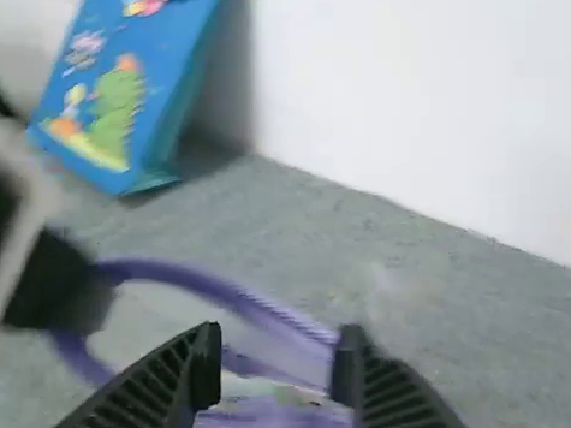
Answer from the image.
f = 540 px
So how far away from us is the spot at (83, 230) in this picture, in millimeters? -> Estimated at 493 millimeters.
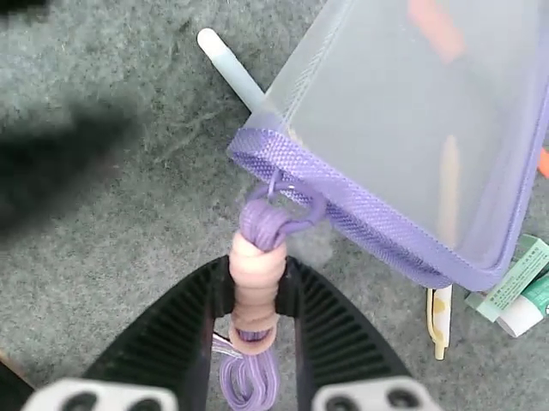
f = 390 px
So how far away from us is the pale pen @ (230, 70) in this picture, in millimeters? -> Estimated at 217 millimeters.
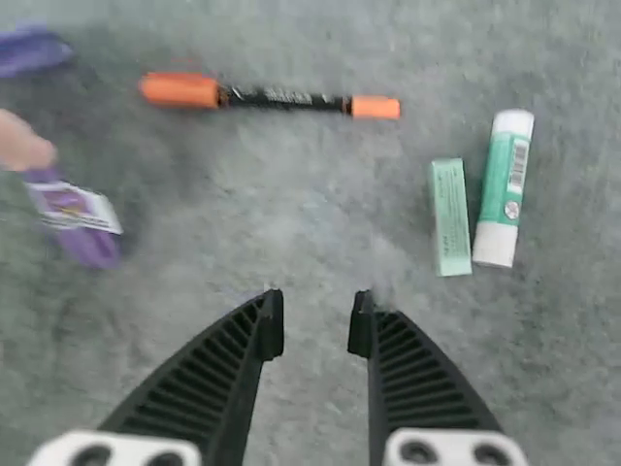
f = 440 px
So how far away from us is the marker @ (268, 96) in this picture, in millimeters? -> Estimated at 255 millimeters.
